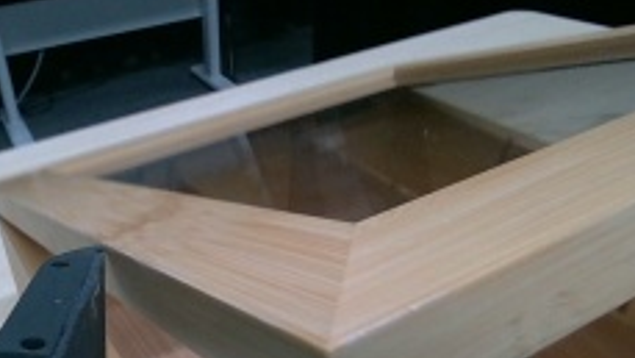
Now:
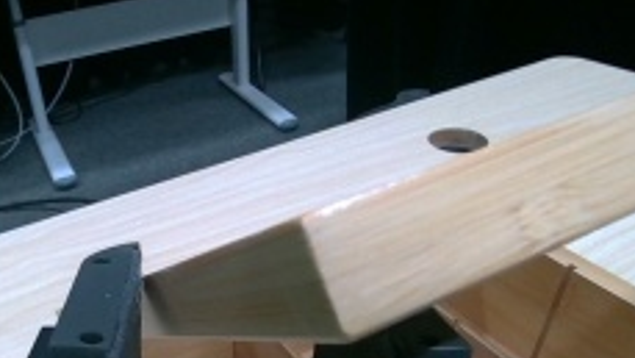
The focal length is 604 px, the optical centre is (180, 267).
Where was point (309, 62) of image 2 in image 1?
[280, 55]
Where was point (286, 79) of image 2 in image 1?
[257, 70]
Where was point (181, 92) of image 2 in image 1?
[153, 84]
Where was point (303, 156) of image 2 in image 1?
[259, 95]
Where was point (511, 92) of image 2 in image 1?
[466, 40]
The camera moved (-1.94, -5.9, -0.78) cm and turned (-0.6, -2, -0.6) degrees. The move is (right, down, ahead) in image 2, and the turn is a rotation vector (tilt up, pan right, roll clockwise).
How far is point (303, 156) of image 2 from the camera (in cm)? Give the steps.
Same point in image 1: (259, 95)
Lens distortion: small
Corrected for the turn = (259, 95) rotated by (0.6, 2, 0.6) degrees = (283, 88)
Shift in y = 88 - 156 = -68 px
Pixels from centre = 88 - 267 = -179 px
Depth = (focal length · move down - pixels from centre · move ahead) / shift = (604 · (-5.9) - (-179) · (-0.78)) / (-68) = (-3563.6 - 139.62) / (-68) = -3703.22 / (-68) = 54.5 cm
